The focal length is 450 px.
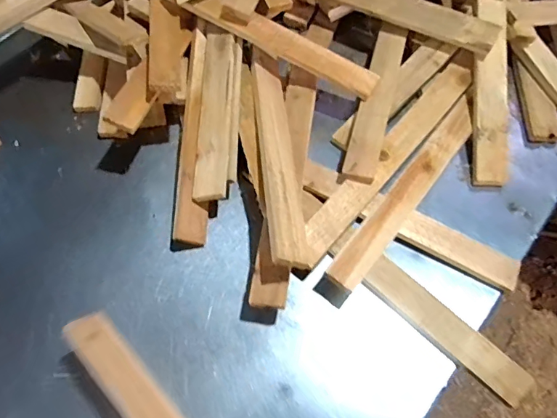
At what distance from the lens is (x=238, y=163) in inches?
28.52

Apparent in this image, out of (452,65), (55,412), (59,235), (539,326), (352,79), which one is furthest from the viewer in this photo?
(539,326)

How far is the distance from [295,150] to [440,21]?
373 mm

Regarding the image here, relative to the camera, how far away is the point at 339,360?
620 millimetres

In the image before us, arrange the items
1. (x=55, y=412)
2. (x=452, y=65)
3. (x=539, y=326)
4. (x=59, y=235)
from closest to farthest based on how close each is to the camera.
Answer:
(x=55, y=412)
(x=59, y=235)
(x=452, y=65)
(x=539, y=326)

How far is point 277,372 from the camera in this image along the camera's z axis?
1.986 ft

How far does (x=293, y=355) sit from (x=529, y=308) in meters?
1.156

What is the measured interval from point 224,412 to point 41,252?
36.6 centimetres

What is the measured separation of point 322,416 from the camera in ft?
1.907

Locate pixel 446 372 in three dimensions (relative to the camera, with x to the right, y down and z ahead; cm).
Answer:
(22.4, 21.9, 60.4)

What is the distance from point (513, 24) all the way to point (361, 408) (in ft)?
2.391

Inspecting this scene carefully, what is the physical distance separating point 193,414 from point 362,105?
547mm

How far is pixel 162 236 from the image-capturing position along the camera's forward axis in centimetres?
70.4

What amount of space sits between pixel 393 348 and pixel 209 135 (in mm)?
423

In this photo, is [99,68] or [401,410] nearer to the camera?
[401,410]

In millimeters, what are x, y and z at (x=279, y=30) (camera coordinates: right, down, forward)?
(-1, -307, 796)

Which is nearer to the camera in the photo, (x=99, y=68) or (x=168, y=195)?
(x=168, y=195)

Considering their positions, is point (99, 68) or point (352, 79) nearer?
point (352, 79)

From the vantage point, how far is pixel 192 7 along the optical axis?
2.586 ft

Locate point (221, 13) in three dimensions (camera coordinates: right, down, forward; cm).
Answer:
(-10.1, -33.5, 79.0)

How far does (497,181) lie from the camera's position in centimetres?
75.9

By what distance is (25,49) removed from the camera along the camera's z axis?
2.944ft

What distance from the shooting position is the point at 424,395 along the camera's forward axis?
595 mm
